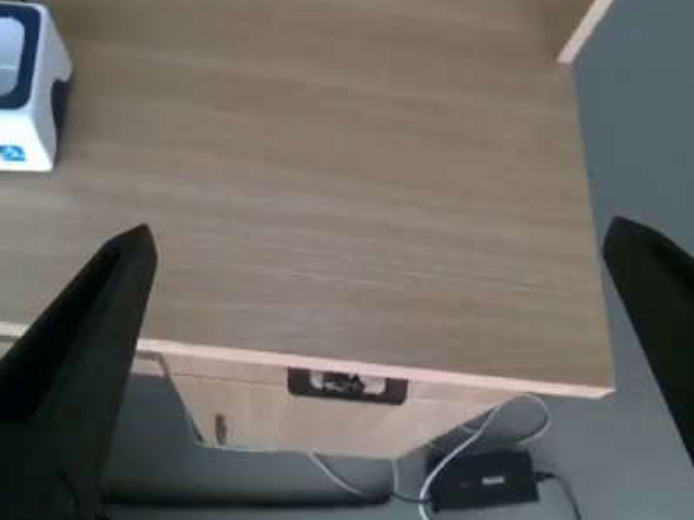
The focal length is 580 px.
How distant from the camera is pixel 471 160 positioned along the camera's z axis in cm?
52.0

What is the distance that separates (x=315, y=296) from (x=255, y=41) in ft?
0.865

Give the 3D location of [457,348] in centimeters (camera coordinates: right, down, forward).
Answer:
(8.3, 6.7, 43.2)

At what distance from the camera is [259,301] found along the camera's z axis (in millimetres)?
417

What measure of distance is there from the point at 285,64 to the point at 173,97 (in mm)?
109

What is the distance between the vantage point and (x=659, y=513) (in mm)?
1105

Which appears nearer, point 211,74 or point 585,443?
point 211,74

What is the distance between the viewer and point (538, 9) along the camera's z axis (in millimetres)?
632

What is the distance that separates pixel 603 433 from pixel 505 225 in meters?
0.854

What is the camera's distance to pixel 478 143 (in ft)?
1.743

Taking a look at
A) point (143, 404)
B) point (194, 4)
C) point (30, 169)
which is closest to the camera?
point (30, 169)

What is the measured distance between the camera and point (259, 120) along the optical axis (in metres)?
0.494

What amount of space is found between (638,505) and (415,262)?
951mm

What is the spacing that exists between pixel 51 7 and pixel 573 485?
3.726ft

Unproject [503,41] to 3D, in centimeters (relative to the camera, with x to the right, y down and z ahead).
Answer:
(16.2, -22.8, 59.8)

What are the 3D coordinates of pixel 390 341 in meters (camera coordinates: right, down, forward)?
(0.032, 0.061, 0.421)

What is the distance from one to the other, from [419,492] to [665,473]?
0.519 metres

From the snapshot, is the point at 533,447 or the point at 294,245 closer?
the point at 294,245

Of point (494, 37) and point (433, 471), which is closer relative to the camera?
point (494, 37)

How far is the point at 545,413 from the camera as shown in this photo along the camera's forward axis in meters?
1.153

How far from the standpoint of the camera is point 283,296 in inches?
16.59

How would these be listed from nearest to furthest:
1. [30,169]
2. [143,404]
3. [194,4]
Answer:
[30,169] → [194,4] → [143,404]

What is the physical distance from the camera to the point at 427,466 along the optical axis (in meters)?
1.060
